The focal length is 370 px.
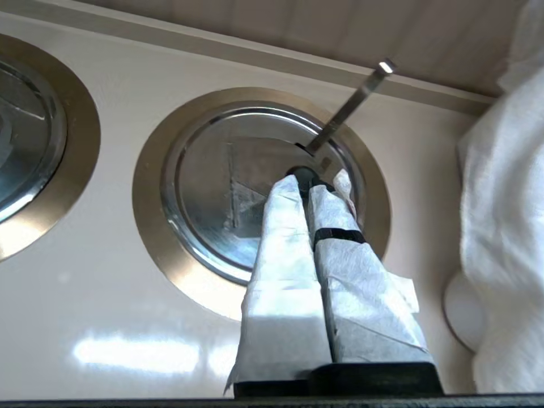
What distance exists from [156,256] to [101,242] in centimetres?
5.6

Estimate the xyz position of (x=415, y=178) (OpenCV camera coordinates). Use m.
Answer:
(0.196, -0.035, 0.497)

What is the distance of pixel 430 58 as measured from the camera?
0.511 meters

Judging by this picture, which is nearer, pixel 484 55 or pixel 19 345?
pixel 19 345

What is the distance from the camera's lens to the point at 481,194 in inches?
14.04

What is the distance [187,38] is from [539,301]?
486 mm

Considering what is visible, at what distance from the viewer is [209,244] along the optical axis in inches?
14.93

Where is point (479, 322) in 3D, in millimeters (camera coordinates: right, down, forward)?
(209, 119, 361)

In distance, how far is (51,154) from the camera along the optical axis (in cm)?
39.4

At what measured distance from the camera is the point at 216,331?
0.350 m

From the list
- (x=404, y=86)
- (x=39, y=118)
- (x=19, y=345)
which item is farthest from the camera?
(x=404, y=86)

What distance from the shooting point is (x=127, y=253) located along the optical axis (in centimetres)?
36.6

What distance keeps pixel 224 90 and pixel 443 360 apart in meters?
0.414

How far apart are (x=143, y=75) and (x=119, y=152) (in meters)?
0.121

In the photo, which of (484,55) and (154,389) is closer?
(154,389)

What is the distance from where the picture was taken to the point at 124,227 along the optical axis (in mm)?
378

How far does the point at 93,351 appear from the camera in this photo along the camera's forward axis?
0.321 metres

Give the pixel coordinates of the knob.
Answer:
(300, 171)
